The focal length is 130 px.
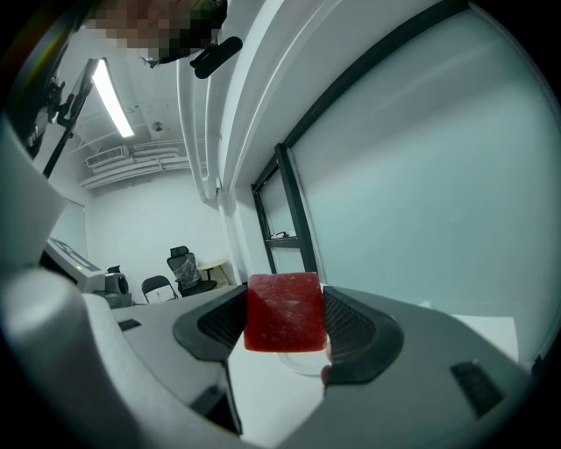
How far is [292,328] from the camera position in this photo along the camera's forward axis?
0.271 feet

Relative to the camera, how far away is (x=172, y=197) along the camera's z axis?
2.256 meters

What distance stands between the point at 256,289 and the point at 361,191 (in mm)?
753

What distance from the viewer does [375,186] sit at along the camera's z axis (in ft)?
1.915

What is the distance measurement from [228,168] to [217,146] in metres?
0.547

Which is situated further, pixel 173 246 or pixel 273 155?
pixel 173 246

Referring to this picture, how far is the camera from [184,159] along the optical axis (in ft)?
6.771

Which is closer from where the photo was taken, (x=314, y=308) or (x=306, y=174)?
(x=314, y=308)

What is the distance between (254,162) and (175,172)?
7.600 ft

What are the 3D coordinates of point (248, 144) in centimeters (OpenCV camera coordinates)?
(-30.1, -67.3, 101.5)

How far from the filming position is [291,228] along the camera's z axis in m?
1.440

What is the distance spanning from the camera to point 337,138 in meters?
0.707

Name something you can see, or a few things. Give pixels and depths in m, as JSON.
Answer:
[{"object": "red block", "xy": [283, 311], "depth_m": 0.091}]

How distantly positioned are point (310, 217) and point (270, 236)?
964 millimetres

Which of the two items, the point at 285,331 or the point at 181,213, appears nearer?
the point at 285,331

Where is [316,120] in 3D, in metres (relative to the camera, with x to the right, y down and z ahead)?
(0.234, -0.729, 0.792)

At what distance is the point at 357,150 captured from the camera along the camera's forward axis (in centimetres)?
61.9

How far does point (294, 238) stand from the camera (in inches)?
49.79
